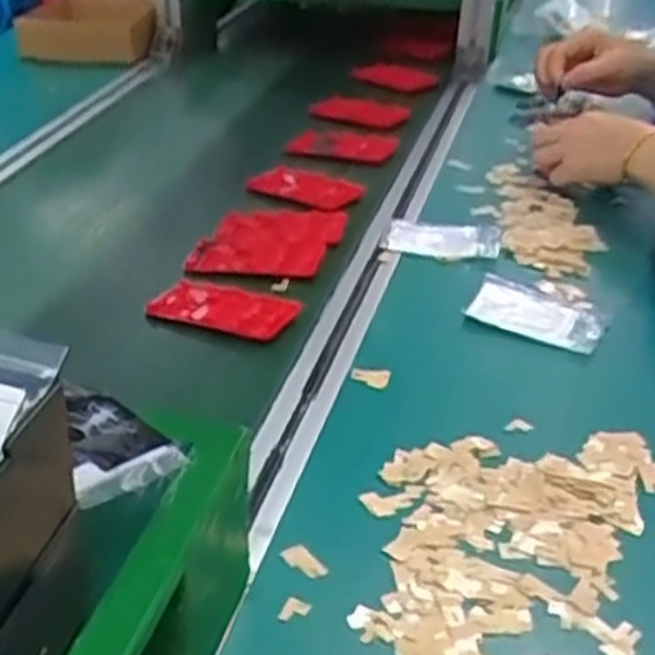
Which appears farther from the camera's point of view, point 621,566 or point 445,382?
point 445,382

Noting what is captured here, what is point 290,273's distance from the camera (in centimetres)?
84.2

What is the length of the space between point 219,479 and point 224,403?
70.3cm

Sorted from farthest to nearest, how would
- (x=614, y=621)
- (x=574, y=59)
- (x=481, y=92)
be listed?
(x=481, y=92) > (x=574, y=59) > (x=614, y=621)

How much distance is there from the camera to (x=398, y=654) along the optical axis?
486 mm

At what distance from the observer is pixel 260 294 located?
2.619 ft

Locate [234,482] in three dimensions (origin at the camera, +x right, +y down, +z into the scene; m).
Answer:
(-0.047, 0.078, 0.471)

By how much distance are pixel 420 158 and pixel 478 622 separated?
0.712m

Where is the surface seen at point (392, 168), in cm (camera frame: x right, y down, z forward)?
(6.8, -17.1, 106.5)

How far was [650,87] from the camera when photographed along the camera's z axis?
3.712ft

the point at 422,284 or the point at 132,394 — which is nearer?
the point at 422,284

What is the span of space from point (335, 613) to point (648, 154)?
593 millimetres

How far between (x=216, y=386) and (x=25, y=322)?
24.2 centimetres

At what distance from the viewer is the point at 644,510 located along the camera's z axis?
1.961 feet

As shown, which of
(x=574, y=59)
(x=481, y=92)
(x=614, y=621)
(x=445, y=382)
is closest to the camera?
(x=614, y=621)

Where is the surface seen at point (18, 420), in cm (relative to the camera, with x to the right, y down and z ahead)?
(-9.9, 3.0, 29.7)

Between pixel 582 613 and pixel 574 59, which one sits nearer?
pixel 582 613

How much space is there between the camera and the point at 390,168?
3.485ft

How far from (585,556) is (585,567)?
0.010m

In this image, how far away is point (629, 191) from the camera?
39.08 inches

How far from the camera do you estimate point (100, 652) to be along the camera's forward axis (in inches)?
14.28

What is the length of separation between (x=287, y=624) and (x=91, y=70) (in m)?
1.131

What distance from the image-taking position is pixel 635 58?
108.4 centimetres
